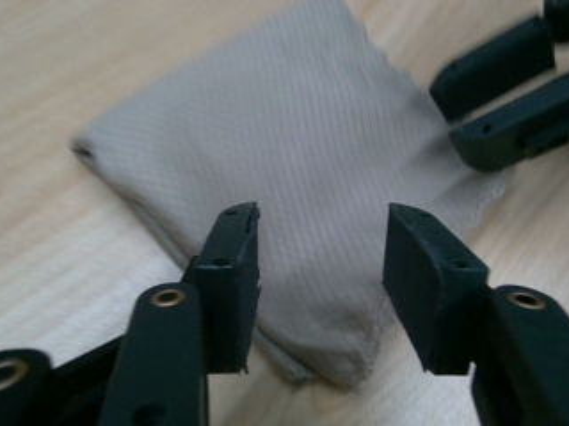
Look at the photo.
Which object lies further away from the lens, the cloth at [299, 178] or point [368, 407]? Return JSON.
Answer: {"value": "cloth at [299, 178]"}
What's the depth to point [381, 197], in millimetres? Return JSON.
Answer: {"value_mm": 136}
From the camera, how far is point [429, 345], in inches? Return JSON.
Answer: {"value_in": 2.9}
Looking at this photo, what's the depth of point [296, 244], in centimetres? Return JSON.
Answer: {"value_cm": 13.3}
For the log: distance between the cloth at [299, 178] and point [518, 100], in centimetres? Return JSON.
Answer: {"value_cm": 7.4}
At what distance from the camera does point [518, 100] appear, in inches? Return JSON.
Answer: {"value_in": 4.7}
